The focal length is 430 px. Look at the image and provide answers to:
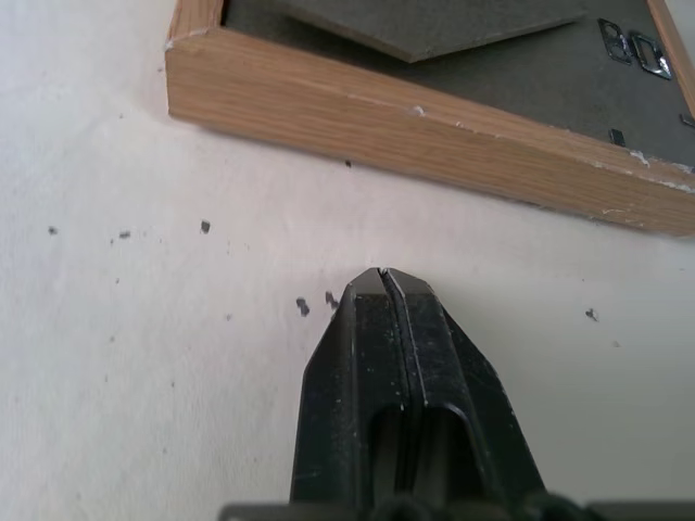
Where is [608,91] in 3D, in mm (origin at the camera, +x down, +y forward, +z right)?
(-55, 136, 84)

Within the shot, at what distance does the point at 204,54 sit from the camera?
0.087 metres

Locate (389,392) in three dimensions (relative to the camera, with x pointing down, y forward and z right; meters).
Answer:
(0.019, 0.061, 0.006)

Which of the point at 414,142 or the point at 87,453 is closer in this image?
the point at 87,453

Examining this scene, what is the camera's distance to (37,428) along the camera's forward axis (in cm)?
7.8

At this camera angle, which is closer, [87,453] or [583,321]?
[87,453]

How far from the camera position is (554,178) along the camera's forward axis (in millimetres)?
117

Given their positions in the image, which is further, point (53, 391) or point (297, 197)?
point (297, 197)

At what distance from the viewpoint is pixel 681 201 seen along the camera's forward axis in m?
0.127

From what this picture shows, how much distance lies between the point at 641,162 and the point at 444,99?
0.064 meters

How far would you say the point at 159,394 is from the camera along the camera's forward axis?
0.281ft

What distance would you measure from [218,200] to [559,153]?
0.285 ft

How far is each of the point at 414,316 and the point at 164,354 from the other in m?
0.053

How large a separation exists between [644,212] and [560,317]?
4.7 cm

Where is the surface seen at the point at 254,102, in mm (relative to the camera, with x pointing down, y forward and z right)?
(-37, 99, -22)

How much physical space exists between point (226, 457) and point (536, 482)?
0.058m

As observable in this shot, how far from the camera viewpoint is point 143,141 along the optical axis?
105mm

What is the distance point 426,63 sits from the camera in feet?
0.359

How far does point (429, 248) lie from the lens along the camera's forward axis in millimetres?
116

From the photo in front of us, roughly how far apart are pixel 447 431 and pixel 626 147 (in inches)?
4.29

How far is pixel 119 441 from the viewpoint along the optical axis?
8.0 cm
